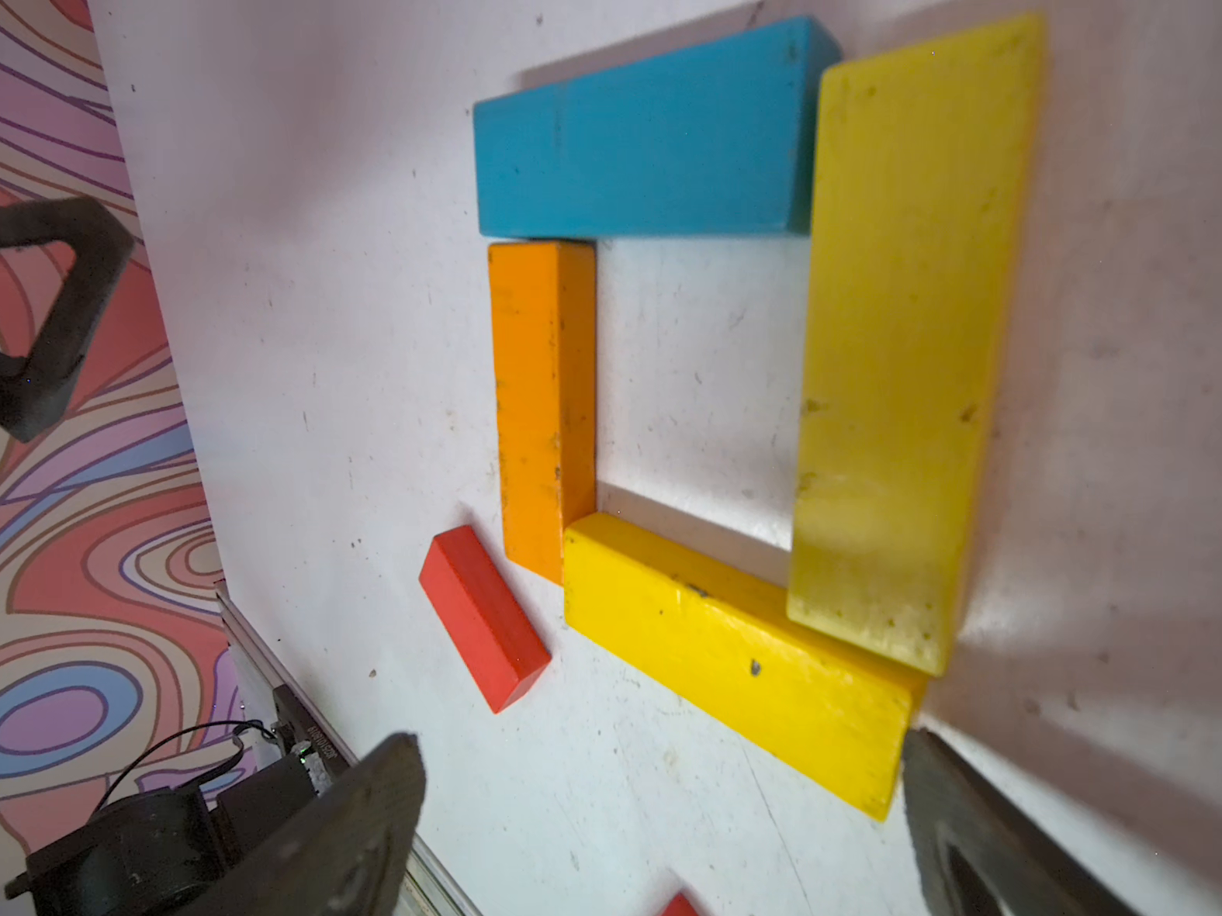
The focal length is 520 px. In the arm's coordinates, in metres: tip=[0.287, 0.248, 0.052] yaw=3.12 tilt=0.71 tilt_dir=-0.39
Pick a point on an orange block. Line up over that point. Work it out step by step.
Orange block: at (544, 288)
Spot straight below the gripper: (751, 688)
Offset right in the picture ~ -0.062 m
Offset up in the picture ~ 0.082 m
Picture right, in the arm's axes = (cos(yaw), sin(yaw)) = (cos(3.12), sin(3.12)) = (-1.000, 0.022)
Picture up, in the arm's axes = (-sin(yaw), cos(yaw)) = (-0.022, -1.000)
Move = offset right * picture right + offset up * picture up = -0.062 * (-1.000, 0.022) + 0.082 * (-0.022, -1.000) = (0.060, -0.083) m
New position = tip + move = (0.287, 0.248) + (0.060, -0.083) = (0.347, 0.165) m
Distance to move = sqrt(0.060**2 + (-0.083)**2) = 0.102 m
Lined up already (within 0.02 m)? 0.102 >= 0.02, so no
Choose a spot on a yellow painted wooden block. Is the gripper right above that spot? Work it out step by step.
Yellow painted wooden block: at (926, 111)
Spot straight below the gripper: (751, 688)
Offset right in the picture ~ 0.027 m
Offset up in the picture ~ 0.101 m
Picture right, in the arm's axes = (cos(yaw), sin(yaw)) = (cos(3.12), sin(3.12)) = (-1.000, 0.022)
Picture up, in the arm's axes = (-sin(yaw), cos(yaw)) = (-0.022, -1.000)
Move = offset right * picture right + offset up * picture up = 0.027 * (-1.000, 0.022) + 0.101 * (-0.022, -1.000) = (-0.029, -0.100) m
New position = tip + move = (0.287, 0.248) + (-0.029, -0.100) = (0.258, 0.148) m
Distance to move = sqrt((-0.029)**2 + (-0.100)**2) = 0.104 m
Lined up (within 0.02 m)? 0.104 >= 0.02, so no
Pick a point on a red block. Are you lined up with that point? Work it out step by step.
Red block: at (497, 641)
Spot straight below the gripper: (751, 688)
Offset right in the picture ~ -0.098 m
Offset up in the picture ~ -0.025 m, after correcting for the viewing angle (in raw pixels, the point is above the landing spot)
Picture right, in the arm's axes = (cos(yaw), sin(yaw)) = (cos(3.12), sin(3.12)) = (-1.000, 0.022)
Picture up, in the arm's axes = (-sin(yaw), cos(yaw)) = (-0.022, -1.000)
Move = offset right * picture right + offset up * picture up = -0.098 * (-1.000, 0.022) + (-0.025) * (-0.022, -1.000) = (0.099, 0.023) m
New position = tip + move = (0.287, 0.248) + (0.099, 0.023) = (0.386, 0.271) m
Distance to move = sqrt(0.099**2 + 0.023**2) = 0.102 m
Lined up (within 0.02 m)? 0.102 >= 0.02, so no
